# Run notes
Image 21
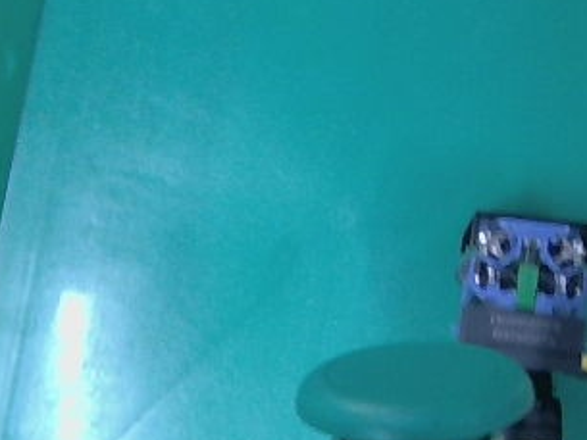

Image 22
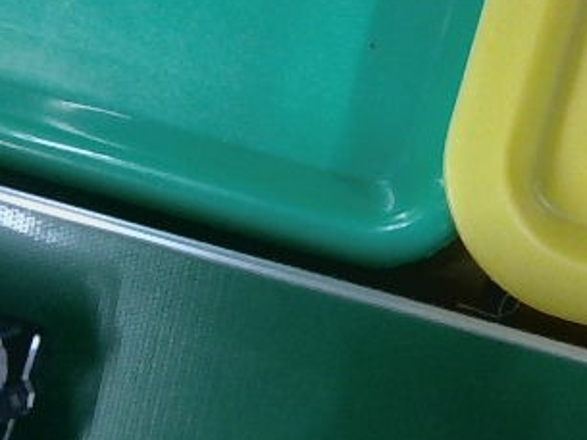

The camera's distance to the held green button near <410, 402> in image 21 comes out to one hundred thirty-eight millimetres.
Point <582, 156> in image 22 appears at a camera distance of two hundred thirty-one millimetres.
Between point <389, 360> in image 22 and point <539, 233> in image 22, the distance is sixty millimetres.
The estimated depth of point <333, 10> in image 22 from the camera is two hundred forty millimetres.
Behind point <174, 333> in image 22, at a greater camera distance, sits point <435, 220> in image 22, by thirty-six millimetres.
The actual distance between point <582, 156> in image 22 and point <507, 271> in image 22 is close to forty-six millimetres.
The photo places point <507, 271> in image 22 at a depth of two hundred six millimetres.
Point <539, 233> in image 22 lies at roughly two hundred nine millimetres from the camera.
